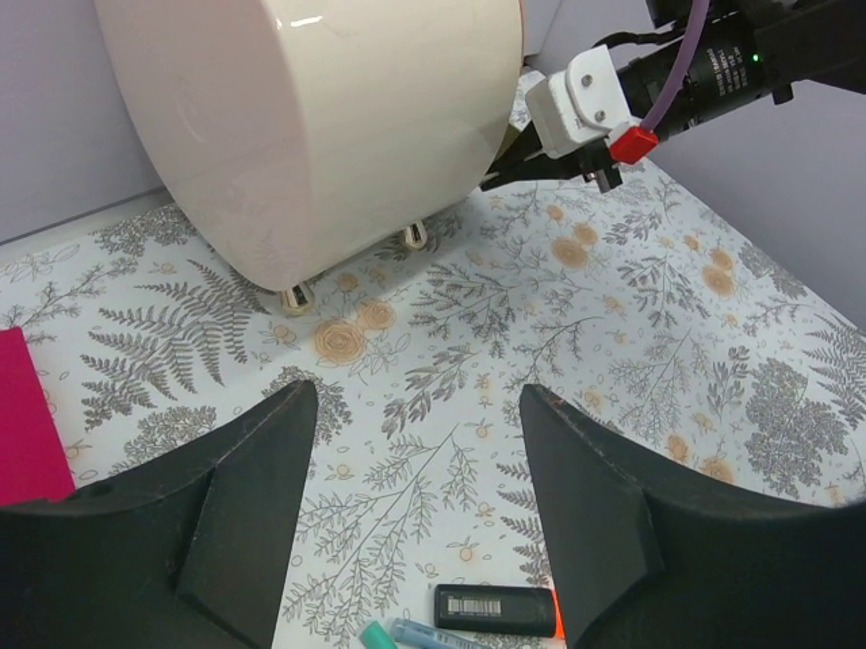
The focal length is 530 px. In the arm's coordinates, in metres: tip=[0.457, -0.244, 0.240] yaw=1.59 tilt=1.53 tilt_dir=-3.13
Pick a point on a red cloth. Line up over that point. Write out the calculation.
Red cloth: at (34, 469)
Where the gripper would land: (323, 568)
Error right in the image ≈ -0.165 m
Error up in the image ≈ 0.034 m
Image right, in the arm's axes = (cos(yaw), sin(yaw)) = (cos(1.59), sin(1.59)) = (-0.019, 1.000)
Image up, in the arm's axes = (-sin(yaw), cos(yaw)) = (-1.000, -0.019)
Move = error right · image right + error up · image up = -0.165 · (-0.019, 1.000) + 0.034 · (-1.000, -0.019) = (-0.031, -0.166) m
Goal = tip + move = (0.457, -0.244) + (-0.031, -0.166) = (0.426, -0.410) m
Distance to move = √((-0.031)² + (-0.166)²) = 0.169 m
Lined up to begin with (within 0.02 m)? 0.169 ≥ 0.02, so no
